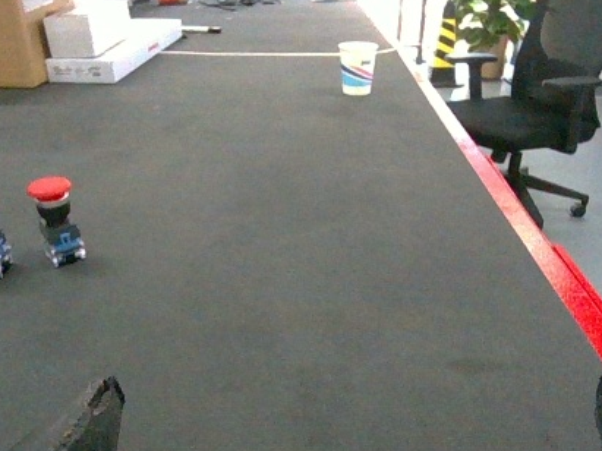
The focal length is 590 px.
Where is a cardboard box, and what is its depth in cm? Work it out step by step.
Position in the image: (85, 31)
Edge pixels: (85, 7), (93, 56)
Size in the image = sqrt((93 - 85)**2 + (56 - 7)**2) = 50 px
True size ~ 9.9 cm
Depth = focal length * true size / size in the image = 590 * 9.9 / 50 = 116.8 cm
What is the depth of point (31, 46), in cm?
112.3
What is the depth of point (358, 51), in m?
1.083
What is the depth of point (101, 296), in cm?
52.3
